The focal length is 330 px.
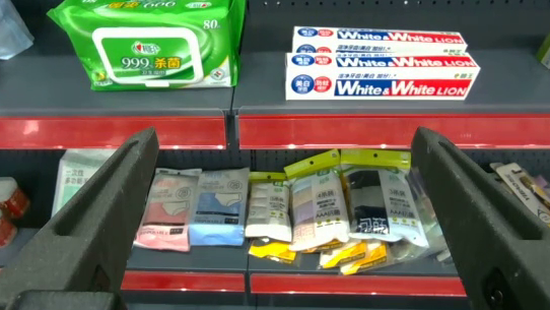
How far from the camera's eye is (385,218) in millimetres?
663

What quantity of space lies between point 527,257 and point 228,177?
29.26 inches

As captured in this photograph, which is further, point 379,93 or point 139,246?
point 139,246

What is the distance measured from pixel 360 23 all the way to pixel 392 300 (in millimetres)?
576

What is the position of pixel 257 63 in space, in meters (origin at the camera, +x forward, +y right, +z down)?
(0.457, -0.026, -0.125)

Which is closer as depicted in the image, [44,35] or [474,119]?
[474,119]

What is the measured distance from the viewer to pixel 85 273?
0.074m

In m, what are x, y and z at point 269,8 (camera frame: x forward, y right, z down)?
(0.585, -0.012, -0.257)

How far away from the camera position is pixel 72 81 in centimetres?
42.6

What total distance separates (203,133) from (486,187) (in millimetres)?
316

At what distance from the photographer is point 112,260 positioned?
8.8cm

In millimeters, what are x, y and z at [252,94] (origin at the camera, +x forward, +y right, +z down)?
(402, -29, -73)

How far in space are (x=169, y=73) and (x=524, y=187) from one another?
0.773 metres

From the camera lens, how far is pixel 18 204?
29.63 inches

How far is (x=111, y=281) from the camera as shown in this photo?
0.086 metres

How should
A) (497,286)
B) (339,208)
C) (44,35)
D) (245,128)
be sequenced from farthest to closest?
1. (339,208)
2. (44,35)
3. (245,128)
4. (497,286)

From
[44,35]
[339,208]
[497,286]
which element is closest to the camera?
[497,286]

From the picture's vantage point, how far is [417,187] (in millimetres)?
750

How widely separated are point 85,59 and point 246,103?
19.1cm

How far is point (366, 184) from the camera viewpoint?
73.6cm

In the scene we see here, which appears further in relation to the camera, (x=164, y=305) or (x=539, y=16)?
(x=164, y=305)

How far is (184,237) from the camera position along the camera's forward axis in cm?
70.3

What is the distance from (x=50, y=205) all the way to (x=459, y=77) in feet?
2.901
